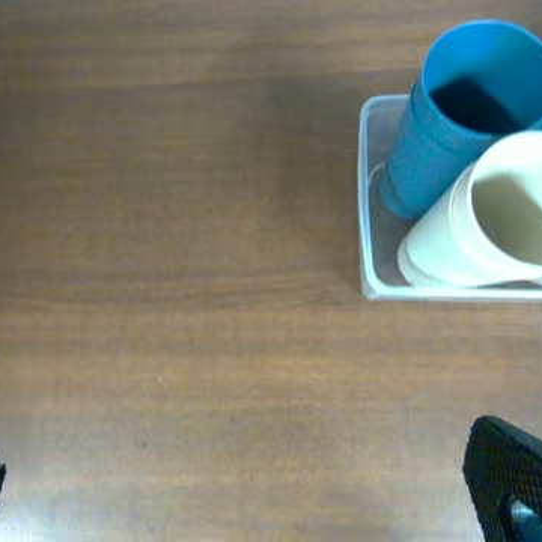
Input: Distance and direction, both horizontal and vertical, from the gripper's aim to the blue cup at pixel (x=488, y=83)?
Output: 20.0 centimetres to the right; 3.7 centimetres up
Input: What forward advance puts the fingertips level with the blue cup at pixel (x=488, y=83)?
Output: 34.4 centimetres
